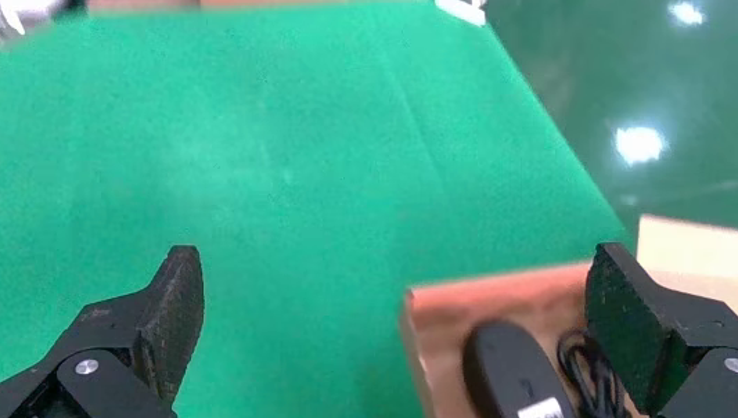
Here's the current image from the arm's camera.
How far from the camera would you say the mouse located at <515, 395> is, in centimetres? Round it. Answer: 38
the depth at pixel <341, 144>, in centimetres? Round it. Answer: 62
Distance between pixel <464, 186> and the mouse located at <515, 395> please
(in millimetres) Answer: 252
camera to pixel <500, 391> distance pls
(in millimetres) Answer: 385
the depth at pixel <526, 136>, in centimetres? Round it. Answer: 65
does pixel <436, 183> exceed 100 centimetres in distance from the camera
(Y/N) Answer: N
